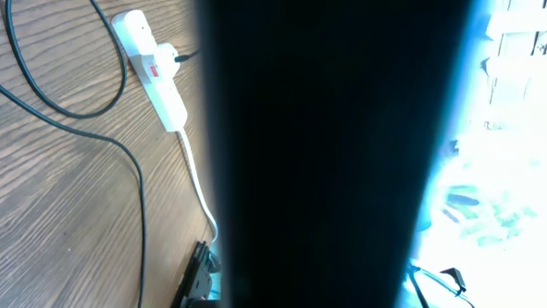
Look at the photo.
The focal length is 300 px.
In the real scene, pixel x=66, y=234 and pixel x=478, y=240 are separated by 117 cm, point to point.
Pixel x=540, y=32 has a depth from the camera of 73 cm.
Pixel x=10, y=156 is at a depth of 28 cm.
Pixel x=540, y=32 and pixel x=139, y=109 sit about 95 cm from each other.
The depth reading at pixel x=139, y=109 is 48 cm.
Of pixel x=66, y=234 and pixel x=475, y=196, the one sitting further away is pixel x=475, y=196.
